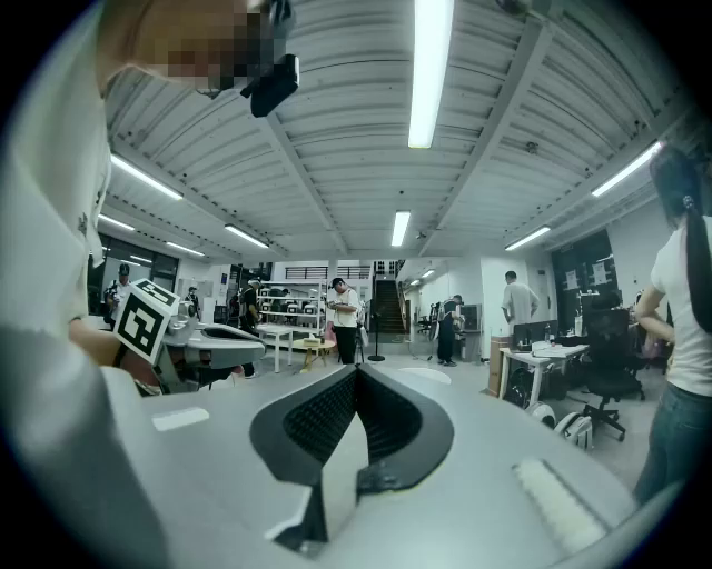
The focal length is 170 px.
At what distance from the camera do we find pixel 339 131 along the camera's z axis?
129.6cm

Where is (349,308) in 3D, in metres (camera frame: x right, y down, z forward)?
(-0.142, 0.424, 2.633)

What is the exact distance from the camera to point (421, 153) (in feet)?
4.94

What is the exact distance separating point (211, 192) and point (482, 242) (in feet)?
17.72

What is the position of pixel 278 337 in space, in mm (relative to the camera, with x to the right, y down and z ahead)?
(-1414, 983, 2718)

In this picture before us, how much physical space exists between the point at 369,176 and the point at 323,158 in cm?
62.7

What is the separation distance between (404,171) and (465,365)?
12.150 feet

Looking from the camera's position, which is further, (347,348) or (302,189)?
(347,348)

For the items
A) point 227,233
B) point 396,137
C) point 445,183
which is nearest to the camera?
point 396,137

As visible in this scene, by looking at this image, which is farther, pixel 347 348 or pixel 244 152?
pixel 347 348

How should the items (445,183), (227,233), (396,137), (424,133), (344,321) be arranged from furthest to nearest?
(227,233), (344,321), (445,183), (396,137), (424,133)

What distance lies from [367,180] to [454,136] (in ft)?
3.83

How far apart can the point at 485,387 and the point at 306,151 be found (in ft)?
12.80

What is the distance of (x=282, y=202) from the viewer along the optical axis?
8.237 feet

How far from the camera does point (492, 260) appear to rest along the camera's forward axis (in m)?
3.20

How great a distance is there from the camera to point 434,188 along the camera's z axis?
2050mm

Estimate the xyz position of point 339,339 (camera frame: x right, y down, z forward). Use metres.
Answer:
(-0.321, 0.980, 2.743)

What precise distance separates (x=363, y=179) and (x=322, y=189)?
2.055 ft

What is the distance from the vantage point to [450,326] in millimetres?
3163

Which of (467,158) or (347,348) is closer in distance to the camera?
(467,158)

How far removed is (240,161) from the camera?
1.53 m

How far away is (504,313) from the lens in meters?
2.01

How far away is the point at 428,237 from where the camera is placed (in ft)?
10.72
